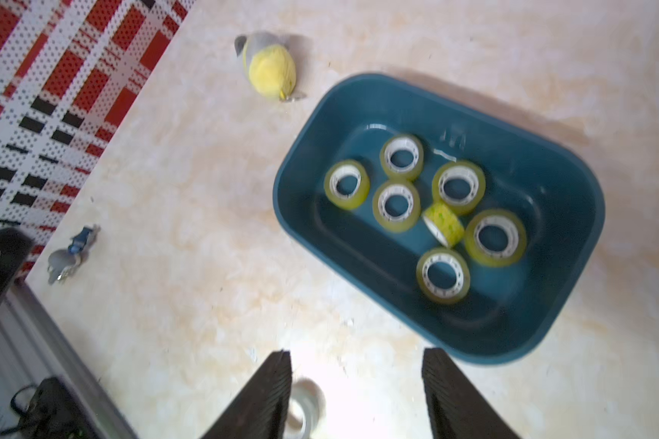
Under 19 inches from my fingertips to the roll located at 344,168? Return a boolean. True
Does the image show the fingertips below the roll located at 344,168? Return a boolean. True
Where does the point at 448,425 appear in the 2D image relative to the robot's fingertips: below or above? Below
